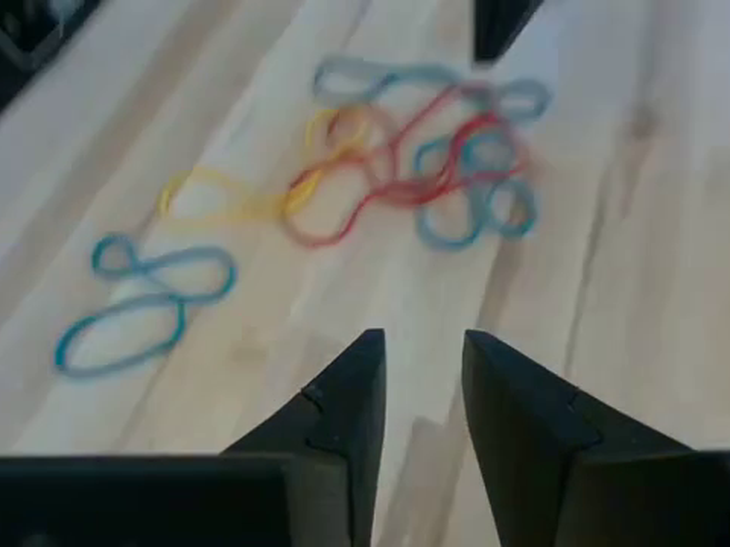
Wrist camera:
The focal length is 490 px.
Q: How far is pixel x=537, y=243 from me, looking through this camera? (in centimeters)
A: 25.2 cm
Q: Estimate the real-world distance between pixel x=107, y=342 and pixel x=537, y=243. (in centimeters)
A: 22.1 cm
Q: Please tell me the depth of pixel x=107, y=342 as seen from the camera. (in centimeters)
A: 24.7 cm
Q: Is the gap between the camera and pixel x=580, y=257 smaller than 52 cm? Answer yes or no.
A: yes
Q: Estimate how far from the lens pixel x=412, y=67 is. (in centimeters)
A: 31.4 cm
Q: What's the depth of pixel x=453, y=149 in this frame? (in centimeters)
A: 28.3 cm
